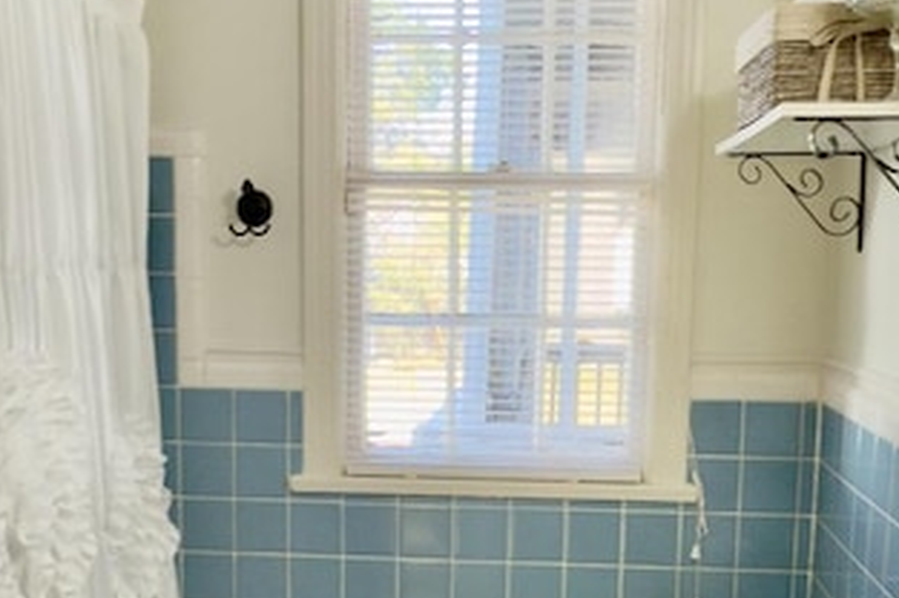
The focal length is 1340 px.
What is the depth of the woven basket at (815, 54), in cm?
187.6
